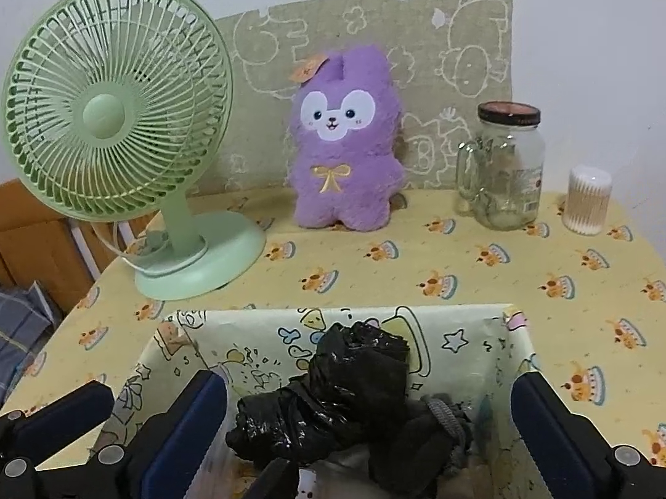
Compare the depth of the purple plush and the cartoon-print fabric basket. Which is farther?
The purple plush

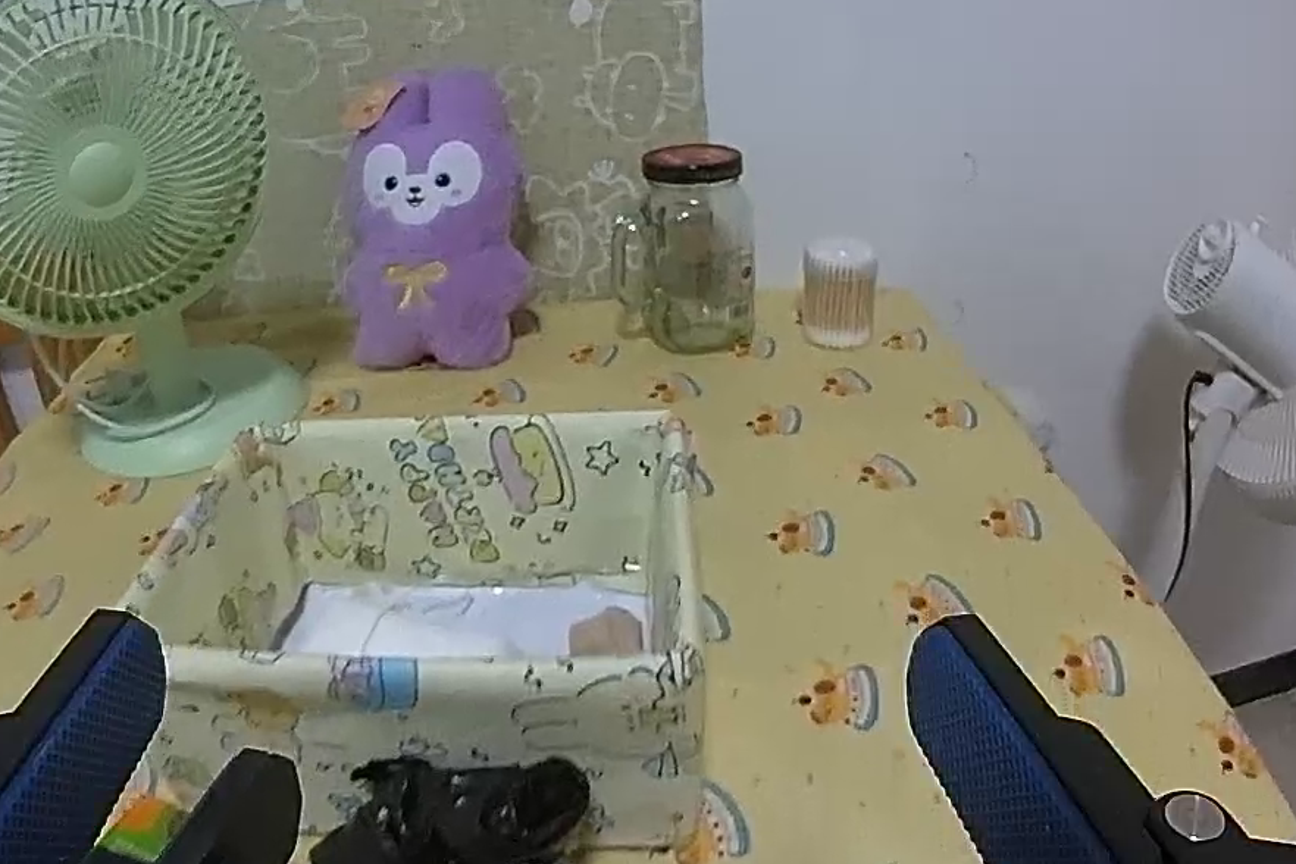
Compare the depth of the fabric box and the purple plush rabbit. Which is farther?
The purple plush rabbit

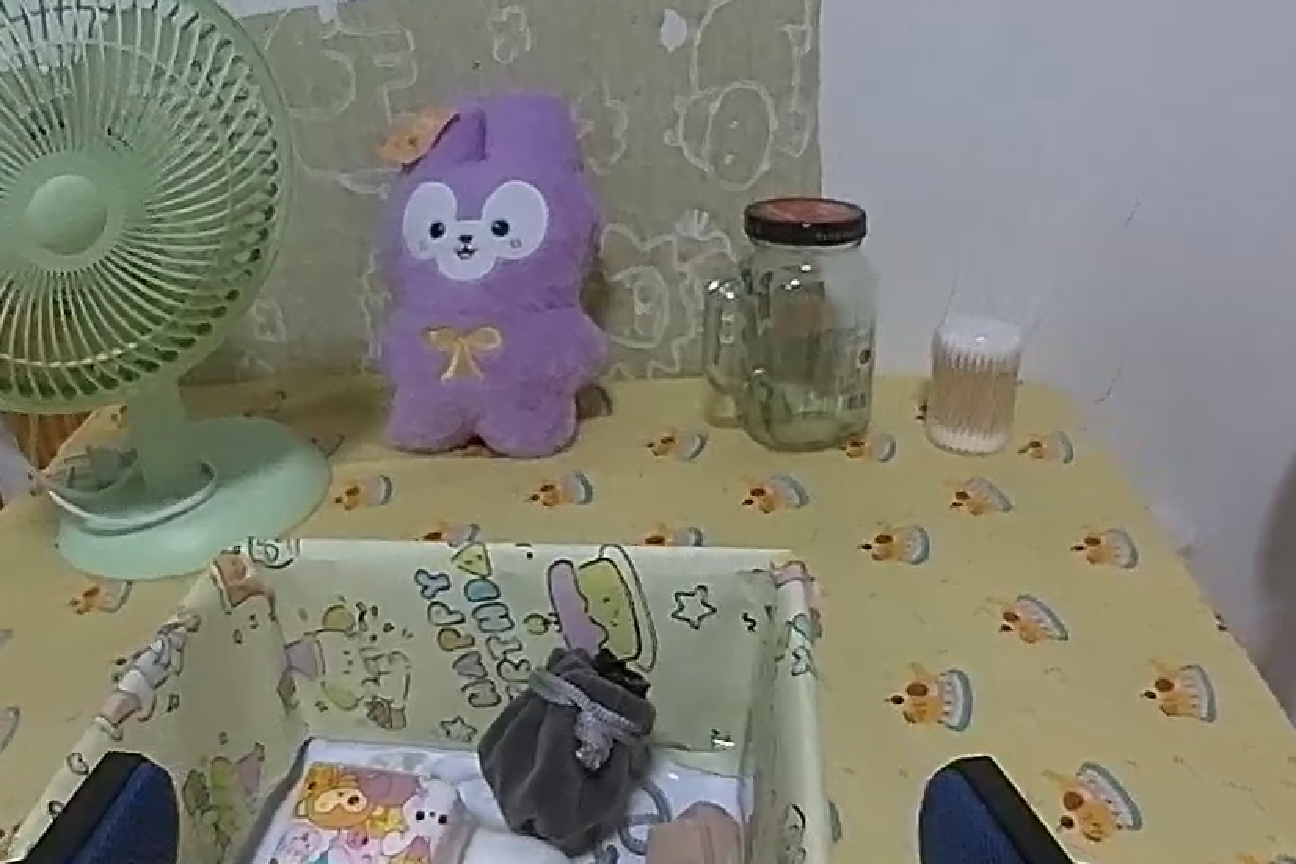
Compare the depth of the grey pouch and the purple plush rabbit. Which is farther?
The purple plush rabbit

